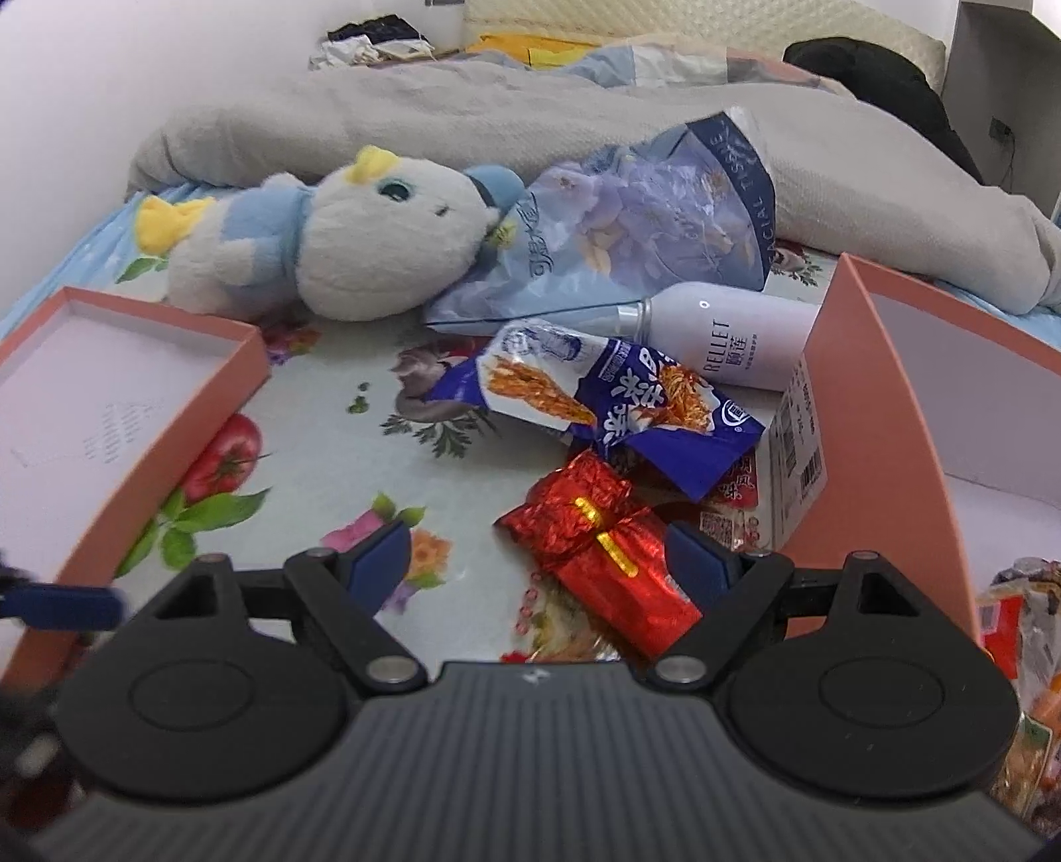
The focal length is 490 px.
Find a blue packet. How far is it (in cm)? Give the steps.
Pixel: (609, 393)
Edge pixels: (479, 352), (745, 451)
Size in the image = sqrt((745 - 479)^2 + (451 - 352)^2) = 284 px
Actual size: about 13.3 cm
Depth = focal length * actual size / size in the image = 490 * 13.3 / 284 = 22.9 cm
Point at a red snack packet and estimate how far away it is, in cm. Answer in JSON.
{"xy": [580, 522], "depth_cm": 19.5}
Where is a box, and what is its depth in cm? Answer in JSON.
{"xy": [116, 390], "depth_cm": 25.1}
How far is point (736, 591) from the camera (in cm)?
7.8
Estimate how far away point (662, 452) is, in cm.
20.2
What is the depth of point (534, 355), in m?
0.24
